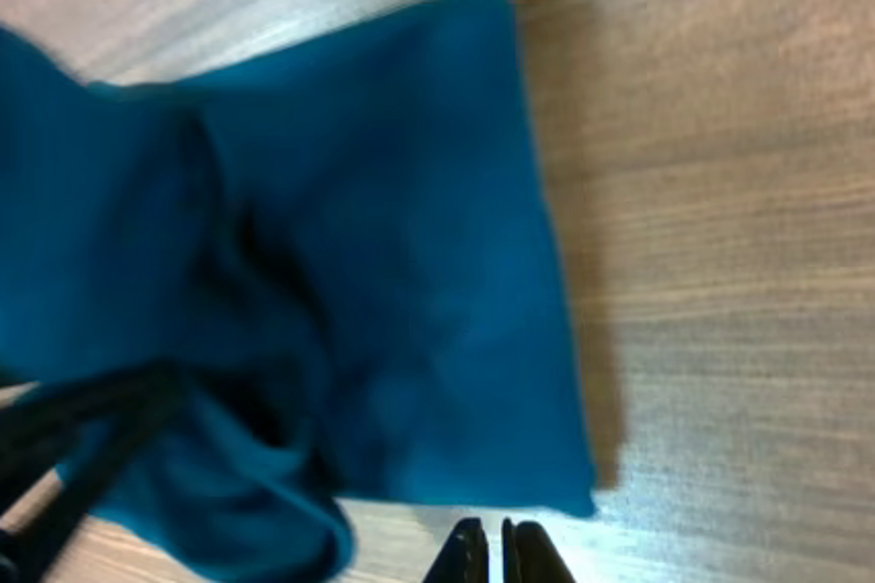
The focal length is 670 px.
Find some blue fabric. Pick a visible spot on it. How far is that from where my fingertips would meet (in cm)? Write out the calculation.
Where the fingertips would meet: pixel (508, 550), depth ≈ 9.5 cm
Blue fabric: pixel (261, 222), depth ≈ 25.9 cm
Forward = object depth - fingertip depth = 25.9 - 9.5 = 16.4 cm
Right of the fingertips ≈ -9.6 cm
Down from the fingertips ≈ -6.7 cm
Distance = √(forward² + right² + down²) = √(16.4² + (-9.6)² + (-6.7)²) = 20.1 cm
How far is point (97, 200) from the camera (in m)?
0.20
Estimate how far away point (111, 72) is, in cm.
34.7
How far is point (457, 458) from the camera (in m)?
0.26
